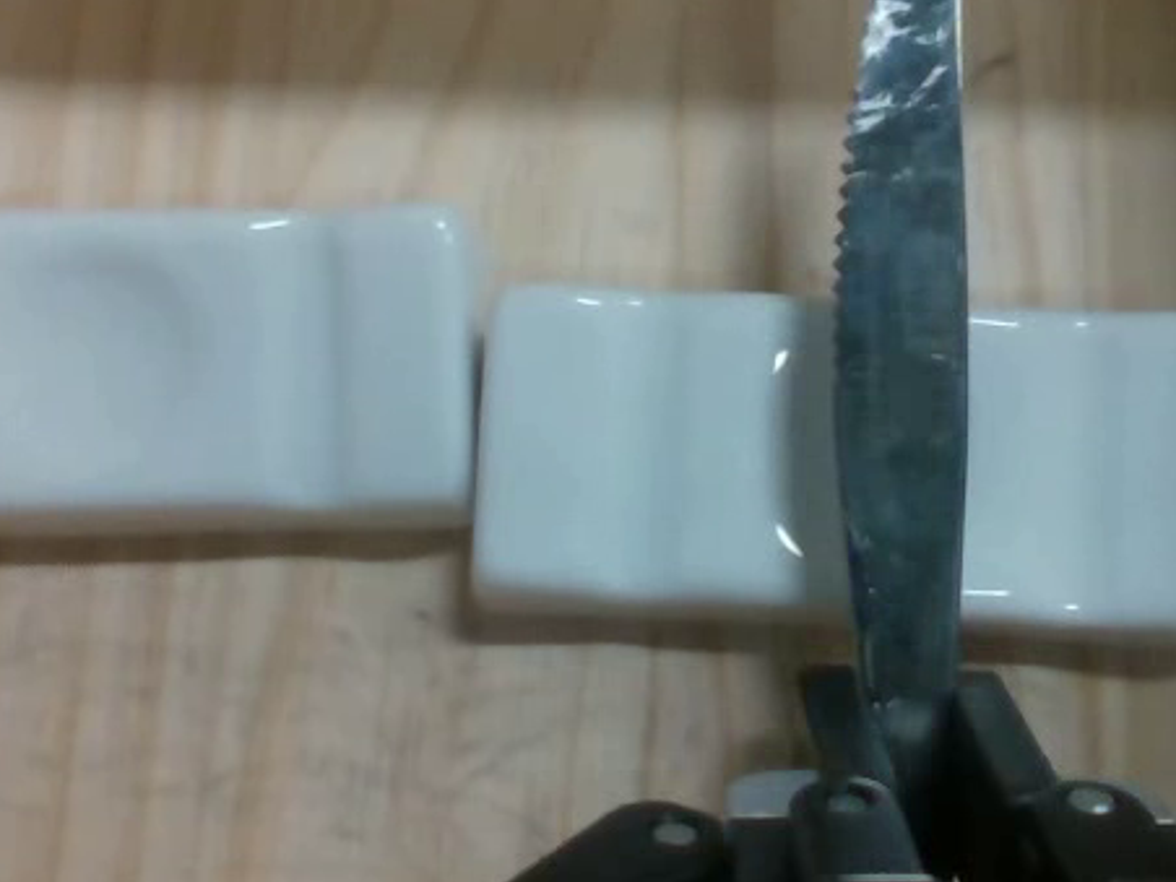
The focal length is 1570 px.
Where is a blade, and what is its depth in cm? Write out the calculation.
Location: (904, 269)
Edge pixels: (836, 335), (966, 335)
Size in the image = 966 − 836 = 130 px
Actual size ≈ 1.5 cm
Depth = focal length × actual size ÷ size in the image = 1570 × 1.5 ÷ 130 = 18.1 cm
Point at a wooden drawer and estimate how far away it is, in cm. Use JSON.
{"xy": [139, 792], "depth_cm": 21.9}
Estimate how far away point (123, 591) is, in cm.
22.6
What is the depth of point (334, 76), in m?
0.24
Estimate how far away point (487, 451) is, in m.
0.21
